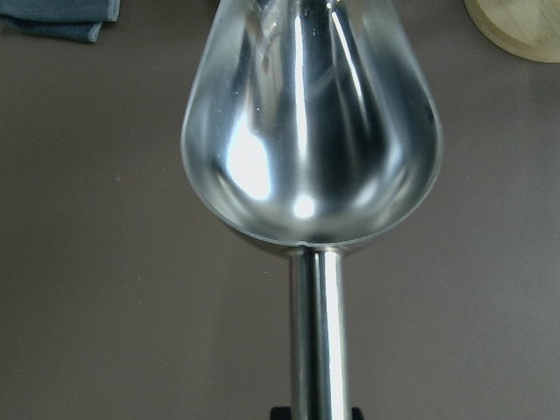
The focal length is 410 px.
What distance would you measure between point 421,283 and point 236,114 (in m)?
0.24

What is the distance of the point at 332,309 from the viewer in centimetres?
10.5

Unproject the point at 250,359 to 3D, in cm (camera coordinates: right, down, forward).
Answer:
(-2.4, 12.2, 33.3)

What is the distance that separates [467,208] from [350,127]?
0.771 ft

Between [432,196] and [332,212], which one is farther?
[432,196]

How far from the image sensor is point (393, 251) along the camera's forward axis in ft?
1.10

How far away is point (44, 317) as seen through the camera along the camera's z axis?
36.1cm

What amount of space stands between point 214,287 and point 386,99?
24.6cm

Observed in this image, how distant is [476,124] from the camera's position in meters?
0.35

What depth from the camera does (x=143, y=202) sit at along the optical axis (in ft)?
1.22

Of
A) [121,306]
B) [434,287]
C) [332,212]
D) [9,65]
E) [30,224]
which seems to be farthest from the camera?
[9,65]

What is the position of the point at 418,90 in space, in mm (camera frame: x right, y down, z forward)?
(63, -55, 185)

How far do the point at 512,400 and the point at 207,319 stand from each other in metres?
0.24

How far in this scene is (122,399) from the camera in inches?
13.34

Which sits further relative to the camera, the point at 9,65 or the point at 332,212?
the point at 9,65

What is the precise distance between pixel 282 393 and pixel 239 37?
0.898 ft

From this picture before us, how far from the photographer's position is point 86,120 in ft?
1.29

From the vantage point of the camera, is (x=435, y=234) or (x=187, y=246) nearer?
(x=435, y=234)

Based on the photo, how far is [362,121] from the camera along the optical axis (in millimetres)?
143

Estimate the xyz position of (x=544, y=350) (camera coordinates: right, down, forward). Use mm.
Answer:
(202, 108, 309)

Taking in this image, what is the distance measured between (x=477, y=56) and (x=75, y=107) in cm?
38.0

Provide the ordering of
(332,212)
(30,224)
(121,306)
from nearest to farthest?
(332,212)
(121,306)
(30,224)

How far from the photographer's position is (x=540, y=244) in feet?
1.06
